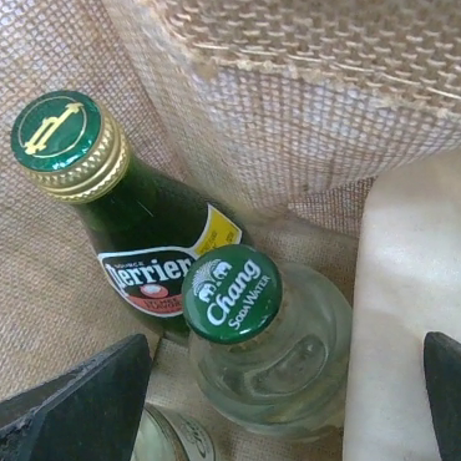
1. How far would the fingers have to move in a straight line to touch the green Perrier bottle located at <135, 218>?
Approx. 6cm
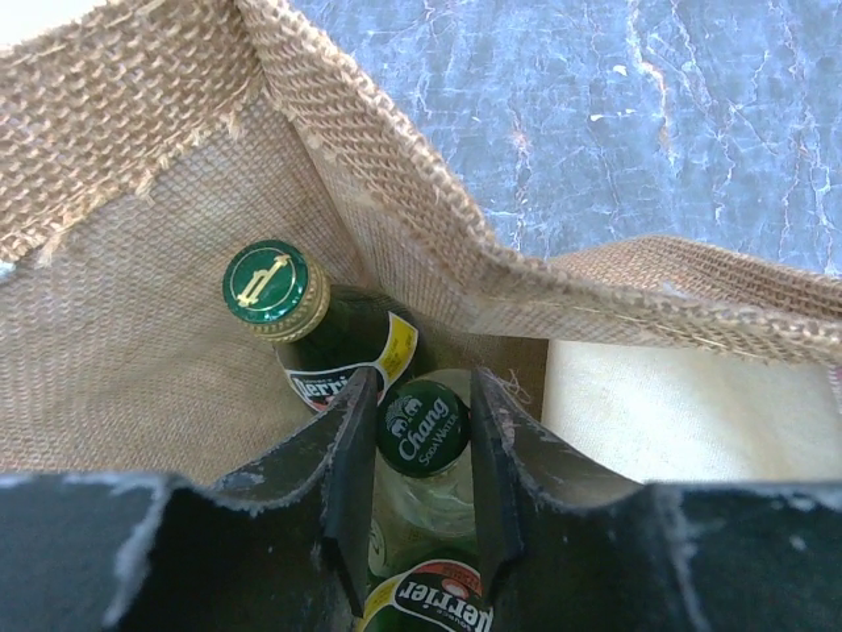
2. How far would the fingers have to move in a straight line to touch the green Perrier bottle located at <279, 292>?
Approx. 5cm
